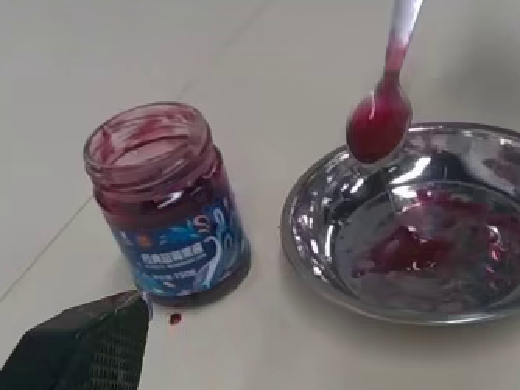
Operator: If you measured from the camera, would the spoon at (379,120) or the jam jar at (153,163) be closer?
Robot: jam jar
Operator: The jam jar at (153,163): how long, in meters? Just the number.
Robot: 0.089
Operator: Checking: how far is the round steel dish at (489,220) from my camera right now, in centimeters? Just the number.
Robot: 28.4
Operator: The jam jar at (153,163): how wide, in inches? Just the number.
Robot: 2.0
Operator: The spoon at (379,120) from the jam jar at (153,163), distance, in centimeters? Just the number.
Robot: 11.1
